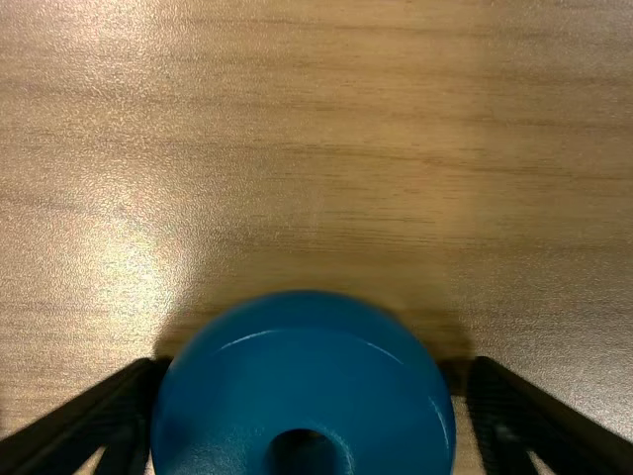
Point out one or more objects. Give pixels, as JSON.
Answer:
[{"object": "dark blue ring", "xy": [308, 371]}]

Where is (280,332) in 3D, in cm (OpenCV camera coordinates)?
(-0.6, 1.8, 7.4)

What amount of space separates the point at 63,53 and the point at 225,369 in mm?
76

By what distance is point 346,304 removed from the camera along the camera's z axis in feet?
0.270

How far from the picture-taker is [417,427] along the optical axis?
0.077 meters

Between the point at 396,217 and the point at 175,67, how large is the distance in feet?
0.193

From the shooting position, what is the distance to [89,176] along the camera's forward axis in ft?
0.290

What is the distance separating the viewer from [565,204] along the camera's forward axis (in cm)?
8.7

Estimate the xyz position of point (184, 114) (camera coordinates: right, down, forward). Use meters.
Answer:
(-0.028, -0.028, 0.085)

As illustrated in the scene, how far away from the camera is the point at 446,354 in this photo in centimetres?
9.5

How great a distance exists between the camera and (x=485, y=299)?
0.092 m

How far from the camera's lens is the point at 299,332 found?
0.074 meters

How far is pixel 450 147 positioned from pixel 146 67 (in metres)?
0.069

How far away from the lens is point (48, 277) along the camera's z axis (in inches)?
3.69
